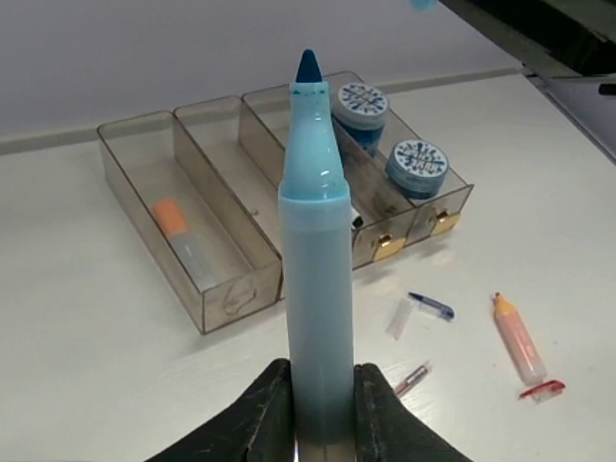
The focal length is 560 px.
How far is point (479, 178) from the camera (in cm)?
69.9
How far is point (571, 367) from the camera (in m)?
0.558
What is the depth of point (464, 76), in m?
0.840
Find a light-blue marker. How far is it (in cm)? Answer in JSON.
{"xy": [312, 190], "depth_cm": 10.5}
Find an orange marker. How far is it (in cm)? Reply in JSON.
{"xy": [509, 325], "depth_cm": 56.2}
